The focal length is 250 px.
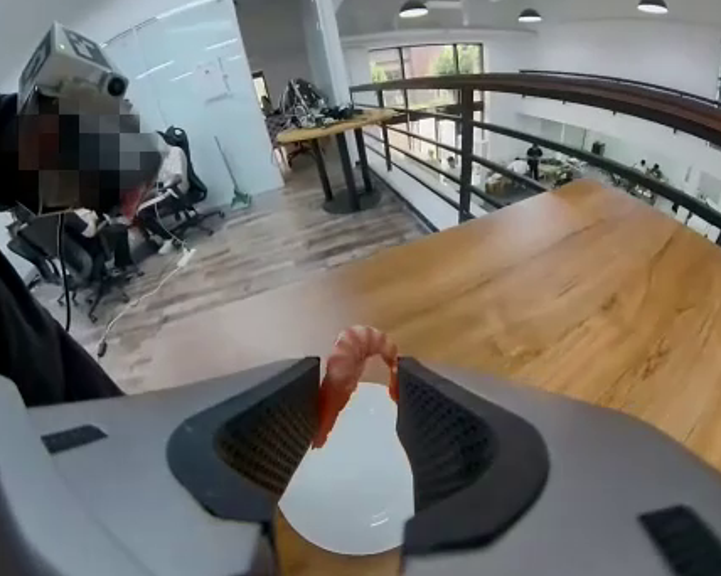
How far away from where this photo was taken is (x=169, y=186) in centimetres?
158.0

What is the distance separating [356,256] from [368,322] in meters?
1.099

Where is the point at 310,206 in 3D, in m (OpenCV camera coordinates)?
(-0.404, -0.652, 1.954)

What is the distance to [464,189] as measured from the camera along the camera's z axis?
1145 millimetres

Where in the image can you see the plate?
(349,489)

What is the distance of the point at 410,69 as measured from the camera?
3.901m

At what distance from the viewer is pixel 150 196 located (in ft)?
5.352

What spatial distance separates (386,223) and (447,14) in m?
4.197

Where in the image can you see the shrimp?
(356, 364)

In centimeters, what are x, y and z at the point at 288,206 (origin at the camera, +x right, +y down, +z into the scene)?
(-61.6, -68.6, 204.5)

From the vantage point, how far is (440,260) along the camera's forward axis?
1.189ft

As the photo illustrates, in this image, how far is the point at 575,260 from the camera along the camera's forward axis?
0.974ft

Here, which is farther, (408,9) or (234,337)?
(408,9)

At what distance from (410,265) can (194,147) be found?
259.5 centimetres

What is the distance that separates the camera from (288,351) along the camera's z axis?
303 millimetres

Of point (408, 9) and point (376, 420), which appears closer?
point (376, 420)

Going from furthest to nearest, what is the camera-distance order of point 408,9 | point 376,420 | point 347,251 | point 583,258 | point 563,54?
point 563,54 > point 408,9 > point 347,251 > point 583,258 > point 376,420

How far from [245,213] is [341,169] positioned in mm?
1093

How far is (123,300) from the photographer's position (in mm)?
1493
